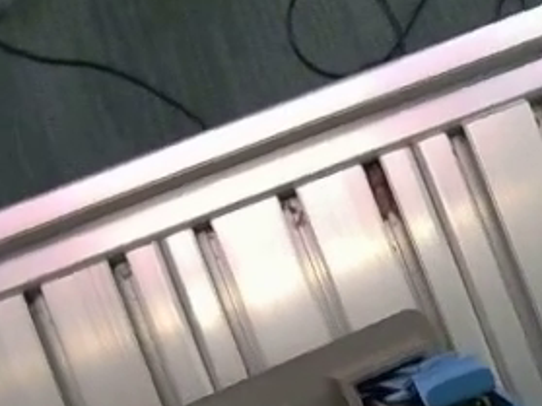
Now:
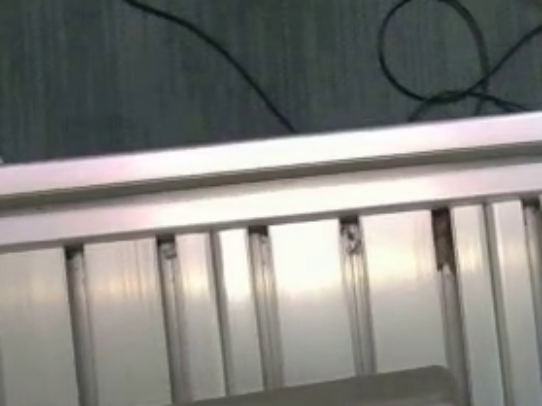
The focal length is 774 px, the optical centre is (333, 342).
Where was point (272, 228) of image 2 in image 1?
[215, 221]
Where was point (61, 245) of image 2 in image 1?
[19, 292]
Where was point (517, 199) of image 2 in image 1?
[441, 132]
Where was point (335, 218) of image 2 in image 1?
[272, 196]
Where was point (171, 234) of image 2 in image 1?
[121, 253]
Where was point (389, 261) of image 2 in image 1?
[335, 224]
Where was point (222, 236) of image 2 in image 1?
[170, 242]
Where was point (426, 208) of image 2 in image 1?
[356, 164]
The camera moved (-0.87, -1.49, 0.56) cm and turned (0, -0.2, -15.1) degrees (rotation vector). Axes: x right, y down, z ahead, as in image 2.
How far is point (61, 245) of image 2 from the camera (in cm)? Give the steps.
Match in image 1: (19, 292)
Lens distortion: small
Corrected for the turn = (19, 292) rotated by (0, 0.2, 15.1) degrees = (46, 212)
Shift in y = 212 - 245 = -33 px
Pixels from centre = 212 - 342 = -130 px
Depth = (focal length * move down - pixels from centre * move ahead) / shift = (774 * (-1.49) - (-130) * 0.56) / (-33) = (-1153.26 - (-72.8)) / (-33) = -1080.46 / (-33) = 32.7 cm
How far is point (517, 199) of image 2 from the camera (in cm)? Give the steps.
Match in image 1: (441, 132)
Lens distortion: small
Corrected for the turn = (441, 132) rotated by (0, 0.2, 15.1) degrees = (495, 168)
Shift in y = 168 - 199 = -31 px
Pixels from centre = 168 - 342 = -174 px
Depth = (focal length * move down - pixels from centre * move ahead) / shift = (774 * (-1.49) - (-174) * 0.56) / (-31) = (-1153.26 - (-97.44)) / (-31) = -1055.82 / (-31) = 34.1 cm
